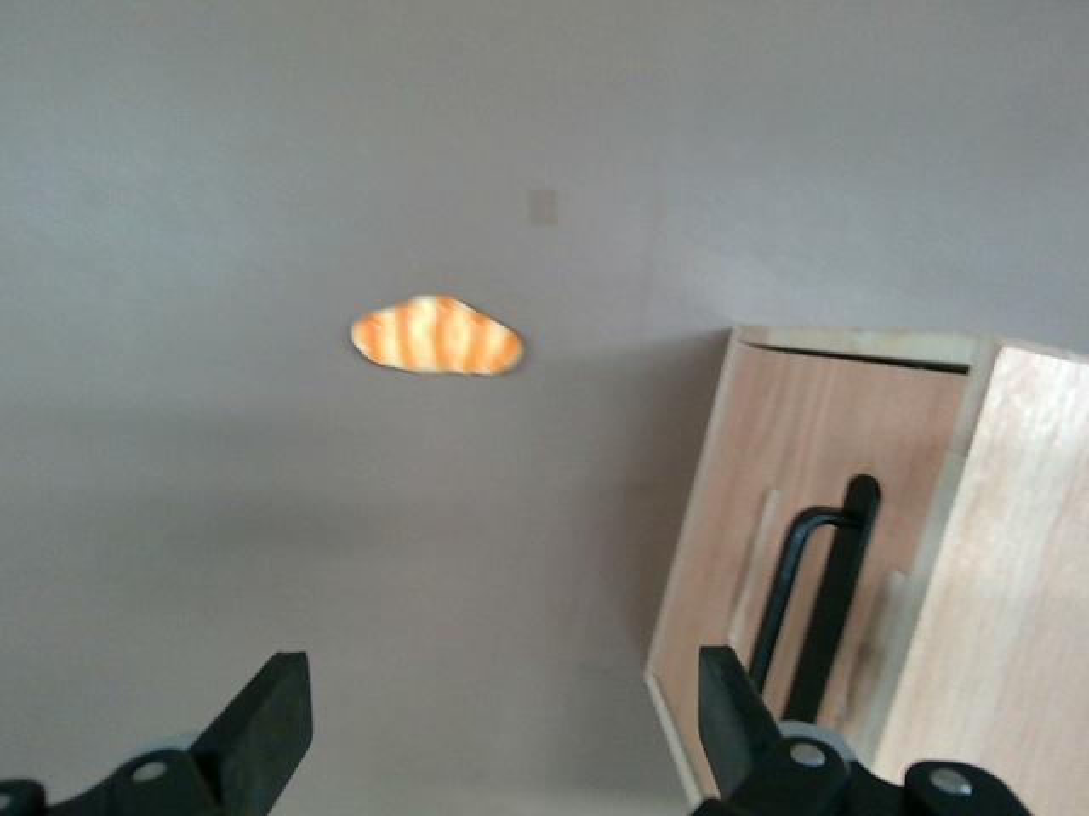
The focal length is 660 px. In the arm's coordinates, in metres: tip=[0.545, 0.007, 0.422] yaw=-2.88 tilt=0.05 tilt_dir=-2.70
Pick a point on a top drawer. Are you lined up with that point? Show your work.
Top drawer: at (766, 512)
Spot straight below the gripper: (508, 403)
Offset right in the picture ≈ 0.173 m
Offset up in the picture ≈ -0.057 m
Picture right, in the arm's axes = (cos(yaw), sin(yaw)) = (cos(-2.88), sin(-2.88)) = (-0.966, -0.259)
Picture up, in the arm's axes = (-sin(yaw), cos(yaw)) = (0.259, -0.966)
Move = offset right · picture right + offset up · picture up = 0.173 · (-0.966, -0.259) + (-0.057) · (0.259, -0.966) = (-0.182, 0.010) m
New position = tip + move = (0.545, 0.007) + (-0.182, 0.010) = (0.363, 0.017) m
Length of the move = √((-0.182)² + 0.010²) = 0.182 m
Lined up (within 0.02 m)? 0.182 ≥ 0.02, so no
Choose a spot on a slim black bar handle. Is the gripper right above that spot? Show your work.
Slim black bar handle: at (826, 580)
Spot straight below the gripper: (508, 403)
Offset right in the picture ≈ 0.168 m
Offset up in the picture ≈ -0.065 m
Picture right, in the arm's axes = (cos(yaw), sin(yaw)) = (cos(-2.88), sin(-2.88)) = (-0.966, -0.259)
Picture up, in the arm's axes = (-sin(yaw), cos(yaw)) = (0.259, -0.966)
Move = offset right · picture right + offset up · picture up = 0.168 · (-0.966, -0.259) + (-0.065) · (0.259, -0.966) = (-0.179, 0.019) m
New position = tip + move = (0.545, 0.007) + (-0.179, 0.019) = (0.366, 0.026) m
Length of the move = √((-0.179)² + 0.019²) = 0.180 m
Lined up (within 0.02 m)? 0.180 ≥ 0.02, so no
